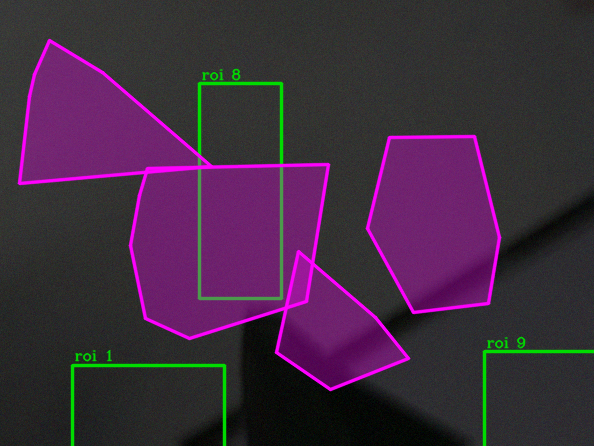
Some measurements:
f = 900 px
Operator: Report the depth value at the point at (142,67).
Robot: 243 millimeters from the camera.
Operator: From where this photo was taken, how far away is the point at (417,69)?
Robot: Maybe 276 millimeters.
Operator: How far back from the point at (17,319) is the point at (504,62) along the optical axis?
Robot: 44 millimeters more distance.
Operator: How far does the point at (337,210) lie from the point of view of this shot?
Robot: Maybe 274 millimeters.
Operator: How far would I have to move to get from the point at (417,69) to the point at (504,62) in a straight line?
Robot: approx 29 millimeters
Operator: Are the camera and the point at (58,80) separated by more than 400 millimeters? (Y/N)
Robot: N
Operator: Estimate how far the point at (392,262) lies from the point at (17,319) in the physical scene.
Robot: Close to 115 millimeters.
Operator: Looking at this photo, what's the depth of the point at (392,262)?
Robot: Around 285 millimeters.
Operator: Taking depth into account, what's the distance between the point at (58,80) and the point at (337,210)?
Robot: Just about 92 millimeters.
